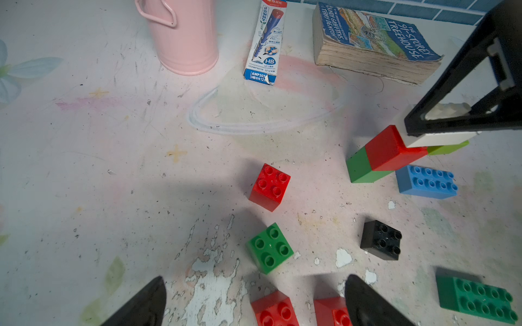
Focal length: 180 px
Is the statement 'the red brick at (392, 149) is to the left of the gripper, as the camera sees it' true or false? false
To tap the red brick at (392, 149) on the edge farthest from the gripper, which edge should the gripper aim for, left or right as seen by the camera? right
